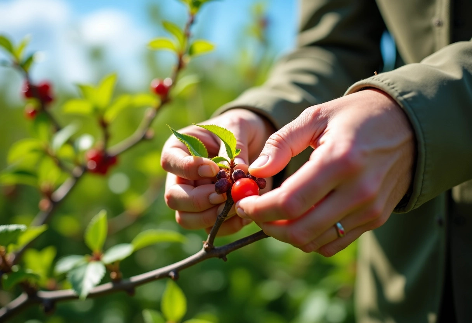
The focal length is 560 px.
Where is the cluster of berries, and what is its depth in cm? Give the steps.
Position in the image: (238, 184)
Edge pixels: (215, 183), (264, 186)
Size in pixels = √((264 − 215)² + (186 − 183)²) = 49 px
Actual size ≈ 2.8 cm
Distance = focal length × actual size / size in pixels = 560 × 2.8 / 49 = 32.0 cm
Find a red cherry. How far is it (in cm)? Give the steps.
Position in the image: (244, 189)
Edge pixels: (231, 194), (257, 183)
Size in pixels = √((257 − 231)² + (194 − 183)²) = 28 px
Actual size ≈ 1.5 cm
Distance = focal length × actual size / size in pixels = 560 × 1.5 / 28 = 30.0 cm
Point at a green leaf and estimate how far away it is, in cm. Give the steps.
Position in the image: (156, 238)
Edge pixels: (131, 241), (184, 235)
Size in pixels = √((184 − 131)² + (241 − 235)²) = 53 px
Actual size ≈ 3.9 cm
Distance = focal length × actual size / size in pixels = 560 × 3.9 / 53 = 41.2 cm
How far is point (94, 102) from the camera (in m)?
0.493
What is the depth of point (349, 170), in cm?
27.0
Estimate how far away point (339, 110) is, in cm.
29.6
